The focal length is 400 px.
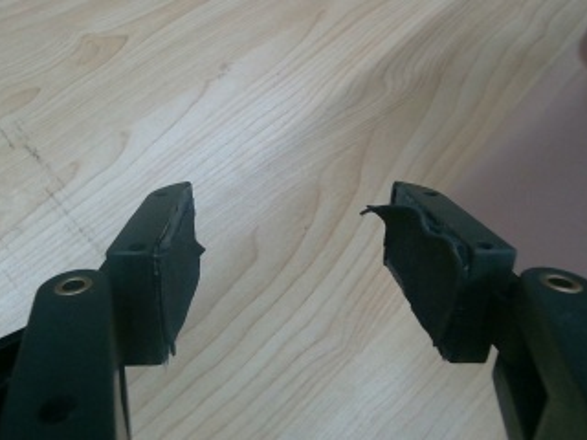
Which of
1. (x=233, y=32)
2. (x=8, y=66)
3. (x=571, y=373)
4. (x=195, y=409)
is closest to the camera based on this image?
(x=571, y=373)

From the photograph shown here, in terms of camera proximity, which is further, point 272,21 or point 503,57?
point 503,57

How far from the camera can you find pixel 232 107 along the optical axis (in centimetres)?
25.2

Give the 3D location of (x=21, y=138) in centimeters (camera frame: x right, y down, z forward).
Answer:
(-15.5, -4.6, 21.4)

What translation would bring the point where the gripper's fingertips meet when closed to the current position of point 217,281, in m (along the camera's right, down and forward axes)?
(-0.037, 0.037, 0.100)

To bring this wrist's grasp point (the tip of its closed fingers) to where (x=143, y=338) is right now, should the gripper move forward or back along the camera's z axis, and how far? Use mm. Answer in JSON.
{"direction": "back", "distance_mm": 27}

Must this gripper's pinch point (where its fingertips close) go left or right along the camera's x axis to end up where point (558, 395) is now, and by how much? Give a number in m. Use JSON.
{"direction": "right", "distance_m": 0.041}

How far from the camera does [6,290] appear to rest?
0.602 feet

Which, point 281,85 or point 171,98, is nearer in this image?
point 171,98

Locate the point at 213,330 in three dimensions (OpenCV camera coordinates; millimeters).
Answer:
(-40, 56, 198)

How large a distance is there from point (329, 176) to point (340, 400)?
4.94 inches

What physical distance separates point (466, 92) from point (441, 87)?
0.020 meters

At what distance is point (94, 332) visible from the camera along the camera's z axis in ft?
0.200

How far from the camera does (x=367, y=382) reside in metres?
0.205

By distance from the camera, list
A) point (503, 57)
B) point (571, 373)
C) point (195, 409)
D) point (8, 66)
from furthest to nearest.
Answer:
point (503, 57) > point (8, 66) > point (195, 409) > point (571, 373)

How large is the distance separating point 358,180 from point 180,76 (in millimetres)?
132

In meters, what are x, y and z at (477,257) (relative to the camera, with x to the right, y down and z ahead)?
(0.035, 0.007, 0.079)

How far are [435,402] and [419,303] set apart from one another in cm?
14.1

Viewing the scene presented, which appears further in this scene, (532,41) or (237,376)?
(532,41)

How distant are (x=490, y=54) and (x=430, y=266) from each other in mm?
295

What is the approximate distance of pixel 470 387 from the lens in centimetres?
21.5

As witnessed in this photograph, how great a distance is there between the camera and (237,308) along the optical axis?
20.4 cm

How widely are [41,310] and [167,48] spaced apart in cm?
23.7

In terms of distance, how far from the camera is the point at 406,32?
31.1cm

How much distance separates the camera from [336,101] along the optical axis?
271 mm

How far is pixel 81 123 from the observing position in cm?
22.5

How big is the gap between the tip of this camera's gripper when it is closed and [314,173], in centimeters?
14.1
